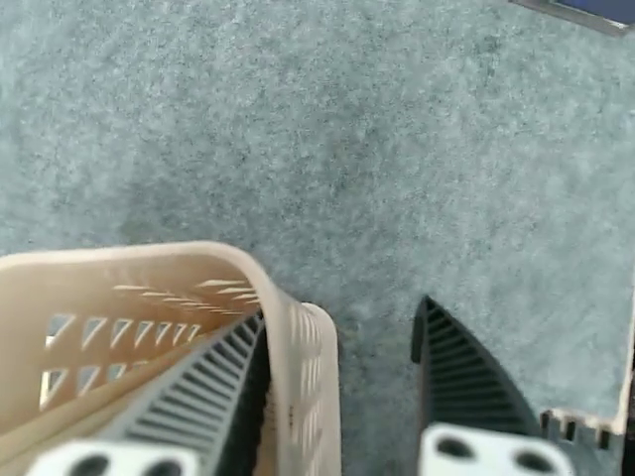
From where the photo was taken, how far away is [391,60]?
0.288m

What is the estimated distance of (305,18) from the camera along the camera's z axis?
0.298m

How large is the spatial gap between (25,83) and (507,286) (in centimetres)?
32.9

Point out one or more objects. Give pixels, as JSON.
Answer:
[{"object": "basket", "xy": [308, 397]}]

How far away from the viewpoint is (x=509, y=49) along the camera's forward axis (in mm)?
286

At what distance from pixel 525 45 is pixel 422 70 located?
68 millimetres

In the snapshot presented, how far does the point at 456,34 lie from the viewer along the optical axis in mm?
290

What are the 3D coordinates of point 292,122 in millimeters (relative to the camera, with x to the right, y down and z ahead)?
(-14, -73, 280)

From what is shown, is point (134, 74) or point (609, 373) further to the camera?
point (134, 74)

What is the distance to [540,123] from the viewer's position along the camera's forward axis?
0.272m

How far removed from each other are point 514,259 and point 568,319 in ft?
0.137

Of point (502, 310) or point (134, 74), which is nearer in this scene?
point (502, 310)

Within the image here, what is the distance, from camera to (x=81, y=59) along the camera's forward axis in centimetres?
29.9

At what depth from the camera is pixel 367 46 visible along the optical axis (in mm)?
291

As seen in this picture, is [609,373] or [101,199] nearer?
[609,373]

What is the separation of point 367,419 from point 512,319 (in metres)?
0.096

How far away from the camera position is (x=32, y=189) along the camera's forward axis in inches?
10.89

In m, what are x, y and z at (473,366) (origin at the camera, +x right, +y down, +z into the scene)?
(0.035, 0.028, 0.098)
